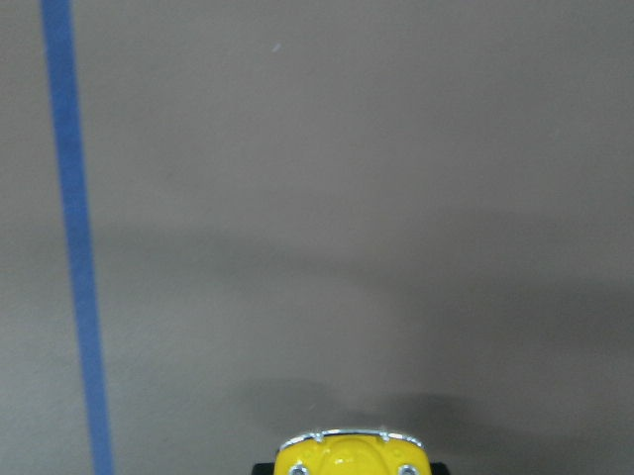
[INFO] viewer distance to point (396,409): 8.1 inches
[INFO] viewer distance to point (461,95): 6.1 inches
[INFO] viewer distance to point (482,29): 5.8 inches
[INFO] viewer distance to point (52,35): 6.1 inches
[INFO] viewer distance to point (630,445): 8.2 inches
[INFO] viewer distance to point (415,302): 7.3 inches
